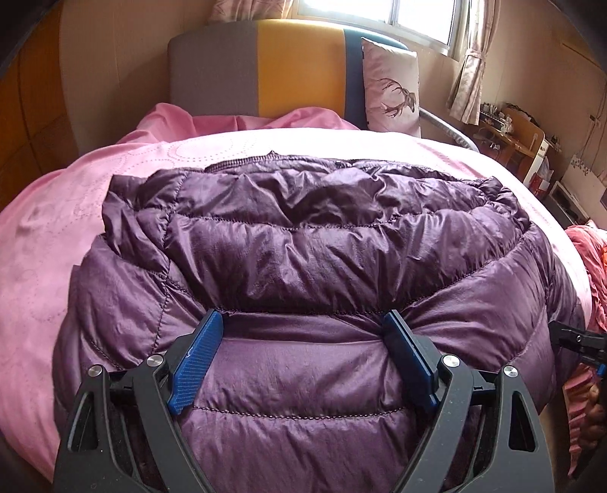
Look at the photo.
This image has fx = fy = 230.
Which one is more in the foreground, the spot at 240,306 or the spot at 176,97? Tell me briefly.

Going with the spot at 240,306.

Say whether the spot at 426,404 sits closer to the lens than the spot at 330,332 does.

yep

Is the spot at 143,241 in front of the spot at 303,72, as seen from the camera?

yep

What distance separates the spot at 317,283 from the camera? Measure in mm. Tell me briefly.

Roughly 120 millimetres.

